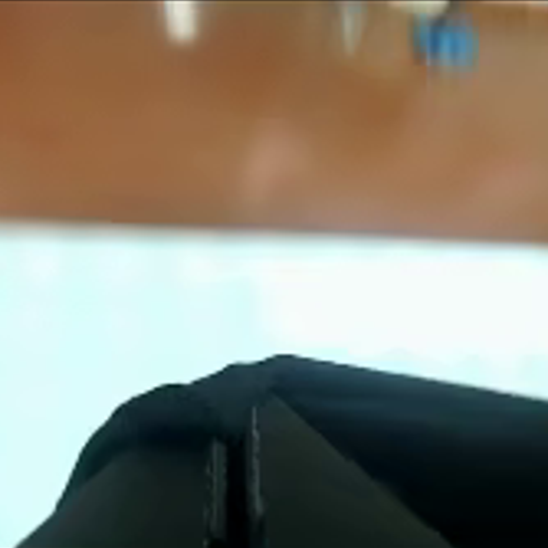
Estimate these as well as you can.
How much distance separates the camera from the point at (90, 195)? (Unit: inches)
about 30.8 inches
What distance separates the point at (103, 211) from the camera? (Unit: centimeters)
about 77.5 centimeters
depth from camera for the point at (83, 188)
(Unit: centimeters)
about 78.6 centimeters
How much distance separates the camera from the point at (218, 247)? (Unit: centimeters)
about 78.5 centimeters
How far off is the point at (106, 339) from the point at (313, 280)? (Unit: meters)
about 0.218 meters
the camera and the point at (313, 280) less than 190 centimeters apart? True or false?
true
